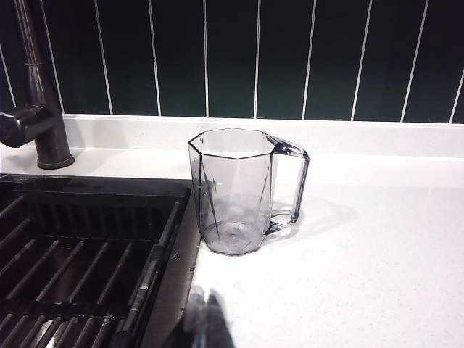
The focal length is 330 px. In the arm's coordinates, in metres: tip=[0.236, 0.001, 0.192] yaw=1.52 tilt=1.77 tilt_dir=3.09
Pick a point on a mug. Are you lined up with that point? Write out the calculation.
Mug: at (235, 191)
Going straight down, the gripper lands: below the picture
Offset right in the picture ~ 0.004 m
Offset up in the picture ~ 0.172 m
Picture right, in the arm's axes = (cos(yaw), sin(yaw)) = (cos(1.52), sin(1.52)) = (0.051, 0.999)
Picture up, in the arm's axes = (-sin(yaw), cos(yaw)) = (-0.999, 0.051)
Move = offset right * picture right + offset up * picture up = 0.004 * (0.051, 0.999) + 0.172 * (-0.999, 0.051) = (-0.172, 0.013) m
New position = tip + move = (0.236, 0.001) + (-0.172, 0.013) = (0.064, 0.014) m
Length of the move = sqrt((-0.172)**2 + 0.013**2) = 0.172 m
Lined up (within 0.02 m)? 0.172 >= 0.02, so no
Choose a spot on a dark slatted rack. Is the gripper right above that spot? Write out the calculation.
Dark slatted rack: at (64, 269)
Going straight down, the gripper lands: below the picture
Offset right in the picture ~ -0.193 m
Offset up in the picture ~ 0.239 m
Picture right, in the arm's axes = (cos(yaw), sin(yaw)) = (cos(1.52), sin(1.52)) = (0.051, 0.999)
Picture up, in the arm's axes = (-sin(yaw), cos(yaw)) = (-0.999, 0.051)
Move = offset right * picture right + offset up * picture up = -0.193 * (0.051, 0.999) + 0.239 * (-0.999, 0.051) = (-0.249, -0.181) m
New position = tip + move = (0.236, 0.001) + (-0.249, -0.181) = (-0.013, -0.180) m
Length of the move = sqrt((-0.249)**2 + (-0.181)**2) = 0.308 m
Lined up (within 0.02 m)? 0.308 >= 0.02, so no
